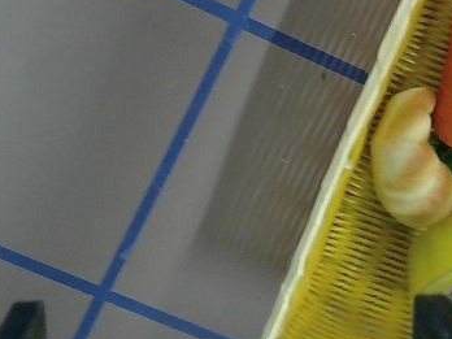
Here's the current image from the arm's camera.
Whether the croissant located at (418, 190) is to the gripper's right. yes
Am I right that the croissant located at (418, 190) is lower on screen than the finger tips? No.
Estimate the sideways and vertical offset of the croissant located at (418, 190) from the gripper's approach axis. Aligning the claw with the croissant located at (418, 190) in the end effector's frame takes 15 centimetres to the right and 3 centimetres down.
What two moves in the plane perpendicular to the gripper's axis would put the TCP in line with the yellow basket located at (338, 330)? You'd move 11 centimetres to the right and 15 centimetres down.
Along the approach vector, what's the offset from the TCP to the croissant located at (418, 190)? About 25 centimetres along the axis.
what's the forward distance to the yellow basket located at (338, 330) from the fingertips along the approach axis Still 28 centimetres.
